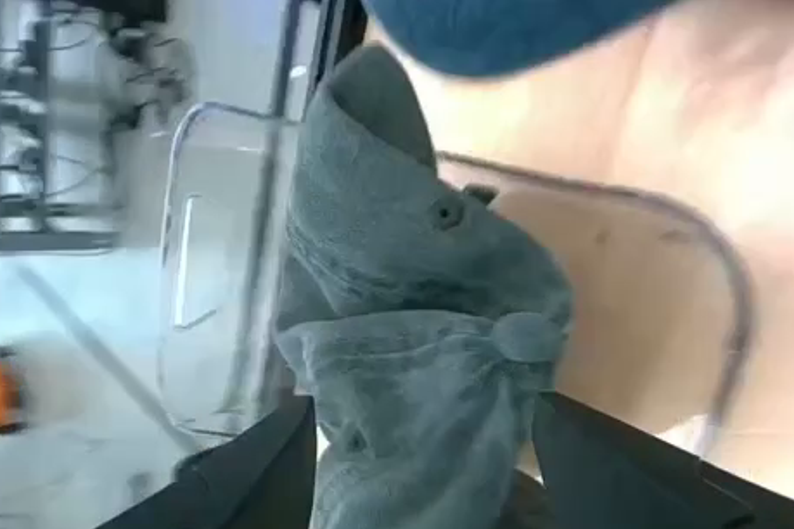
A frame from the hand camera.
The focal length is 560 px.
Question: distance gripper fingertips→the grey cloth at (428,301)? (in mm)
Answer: It's 51 millimeters.

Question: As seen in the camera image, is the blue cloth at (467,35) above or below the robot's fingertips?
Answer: The blue cloth at (467,35) appears above the robot's fingertips in the camera image.

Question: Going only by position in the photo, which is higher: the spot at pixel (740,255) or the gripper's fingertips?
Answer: In the photo, the spot at pixel (740,255) appears higher than the gripper's fingertips.

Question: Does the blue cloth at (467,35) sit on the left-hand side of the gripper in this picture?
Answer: Nope

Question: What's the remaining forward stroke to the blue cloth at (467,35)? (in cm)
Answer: 18.5 centimeters along the approach axis.

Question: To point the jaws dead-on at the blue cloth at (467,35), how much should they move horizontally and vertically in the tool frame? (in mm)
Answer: You'd move 35 millimeters right and 89 millimeters up.

